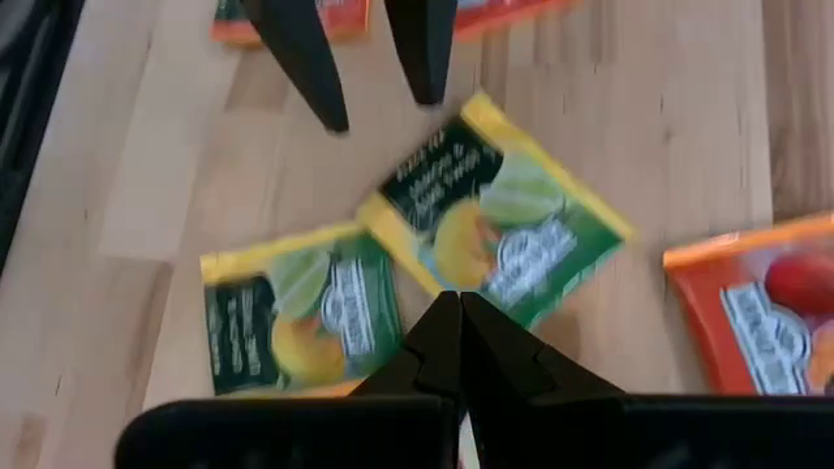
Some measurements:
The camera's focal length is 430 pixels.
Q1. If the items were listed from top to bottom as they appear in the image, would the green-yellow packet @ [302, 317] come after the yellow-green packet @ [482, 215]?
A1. Yes

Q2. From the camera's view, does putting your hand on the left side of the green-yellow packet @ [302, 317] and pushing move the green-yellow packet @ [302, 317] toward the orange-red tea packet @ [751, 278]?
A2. Yes

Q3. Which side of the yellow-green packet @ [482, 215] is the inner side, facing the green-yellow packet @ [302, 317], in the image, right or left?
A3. Left

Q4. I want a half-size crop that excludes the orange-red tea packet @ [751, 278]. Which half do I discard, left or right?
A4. Right

